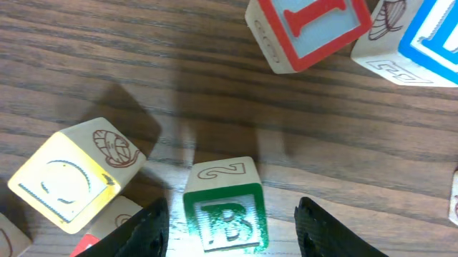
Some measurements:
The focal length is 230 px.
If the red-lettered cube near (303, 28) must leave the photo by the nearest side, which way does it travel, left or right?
right

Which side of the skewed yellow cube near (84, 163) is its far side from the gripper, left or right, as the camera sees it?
left

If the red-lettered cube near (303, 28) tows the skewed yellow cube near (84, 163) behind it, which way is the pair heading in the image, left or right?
right

